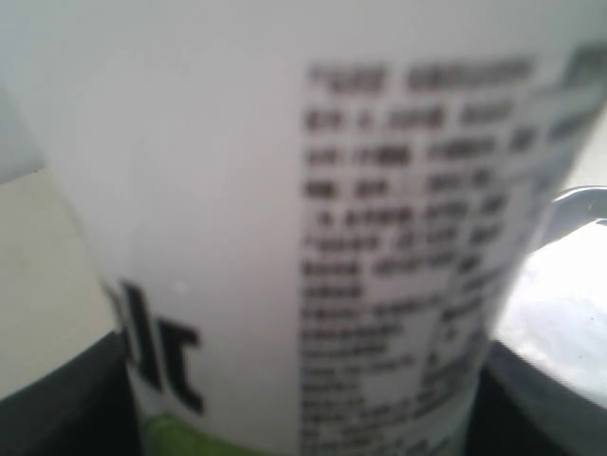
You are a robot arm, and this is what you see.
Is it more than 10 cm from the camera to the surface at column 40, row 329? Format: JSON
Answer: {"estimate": true}
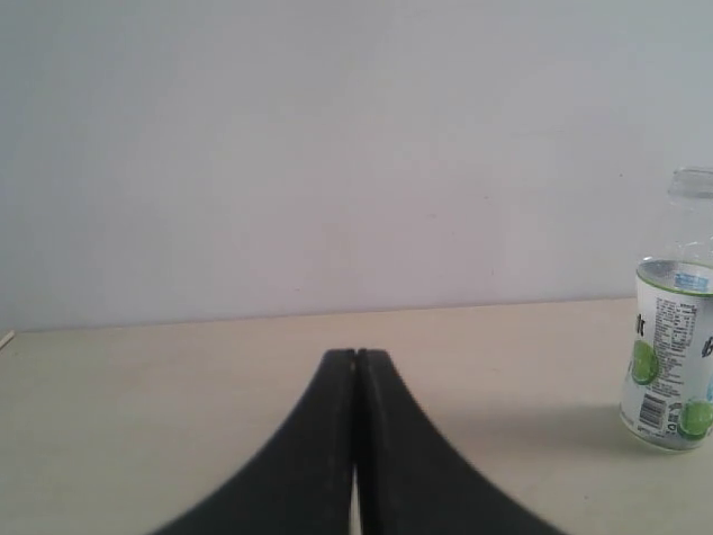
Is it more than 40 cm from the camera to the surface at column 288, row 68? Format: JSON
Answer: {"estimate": true}
